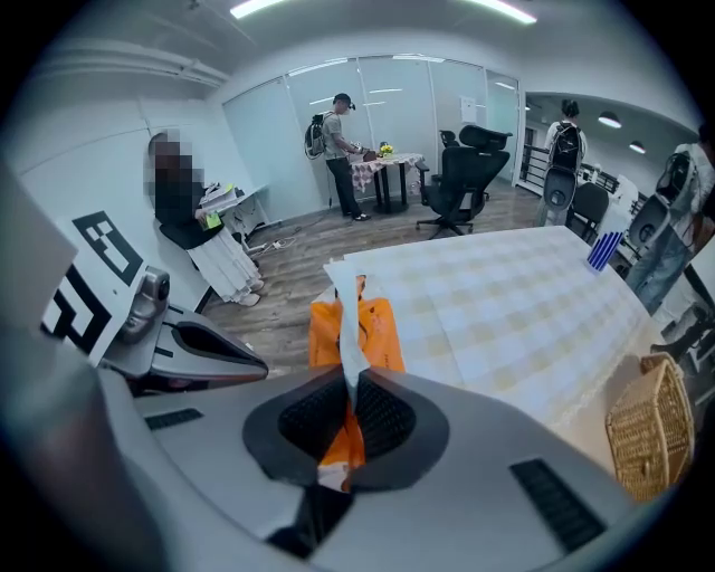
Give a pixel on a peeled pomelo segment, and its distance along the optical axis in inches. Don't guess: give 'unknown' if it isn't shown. unknown
Assess if the spot at pixel (453, 258) is at a larger distance from the camera than the pack at (374, 336). (yes/no)
Don't guess: give 'unknown' if it isn't shown. Yes
